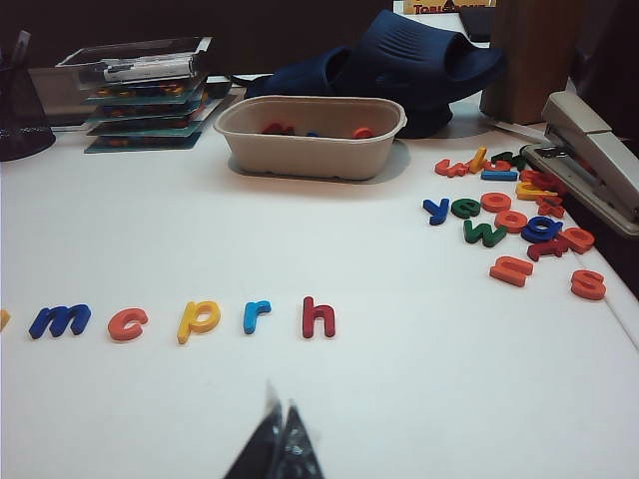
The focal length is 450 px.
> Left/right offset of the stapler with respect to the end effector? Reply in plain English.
Close to 21.9 cm right.
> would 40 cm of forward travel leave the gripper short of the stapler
no
